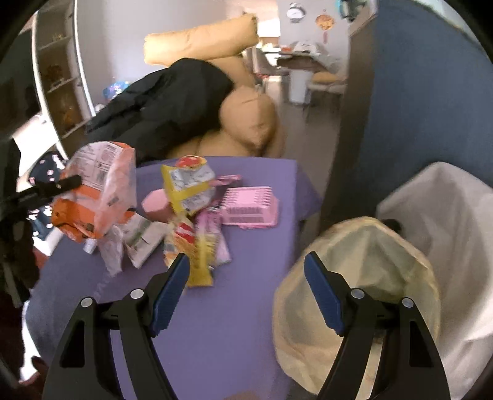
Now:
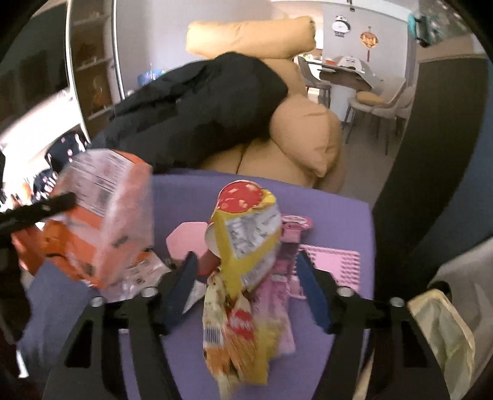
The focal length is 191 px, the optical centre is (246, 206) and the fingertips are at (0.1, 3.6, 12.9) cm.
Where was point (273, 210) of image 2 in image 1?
[206, 168]
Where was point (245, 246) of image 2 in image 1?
[182, 184]
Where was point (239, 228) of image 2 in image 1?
[178, 174]
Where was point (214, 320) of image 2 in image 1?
[171, 239]
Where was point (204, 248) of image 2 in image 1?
[165, 202]
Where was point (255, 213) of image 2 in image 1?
[191, 169]
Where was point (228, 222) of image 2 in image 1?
[170, 171]
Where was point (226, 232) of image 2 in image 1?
[169, 177]
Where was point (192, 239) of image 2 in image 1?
[159, 198]
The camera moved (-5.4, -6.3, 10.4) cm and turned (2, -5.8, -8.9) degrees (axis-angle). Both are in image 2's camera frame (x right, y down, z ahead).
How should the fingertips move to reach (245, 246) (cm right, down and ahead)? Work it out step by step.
In image 1: (182, 184)
Lens distortion: small
Corrected for the turn = (182, 184) rotated by (-2, 5.8, 8.9) degrees = (207, 183)
Shift in y = 183 - 246 = -63 px
Pixels from centre = 183 - 206 = -23 px
Depth = (focal length * move down - pixels from centre * move ahead) / shift = (191 * (-6.3) - (-23) * 10.4) / (-63) = (-1203.3 - (-239.2)) / (-63) = -964.1 / (-63) = 15.3 cm
Right of the camera = (x - centre x) * depth / focal length = (245 - 246) * 15.3 / 191 = -0.1 cm
Down from the camera = (y - centre y) * depth / focal length = (246 - 206) * 15.3 / 191 = 3.2 cm
From the fingertips = (right, down, depth) - fingertips = (-0.1, 3.2, 15.3) - (0.1, 3.6, 12.9) = (-0.2, -0.4, 2.4) cm
Between the fingers? no
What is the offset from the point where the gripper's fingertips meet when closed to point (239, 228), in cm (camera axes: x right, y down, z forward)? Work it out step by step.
In image 1: (178, 174)
Lens distortion: too large to triangulate
Estimated depth ≈ 14.9 cm
Right of the camera = (x - centre x) * depth / focal length = (239 - 246) * 14.9 / 191 = -0.5 cm
Down from the camera = (y - centre y) * depth / focal length = (228 - 206) * 14.9 / 191 = 1.7 cm
From the fingertips = (right, down, depth) - fingertips = (-0.5, 1.7, 14.9) - (0.1, 3.6, 12.9) = (-0.6, -1.9, 2.0) cm
Between the fingers? no
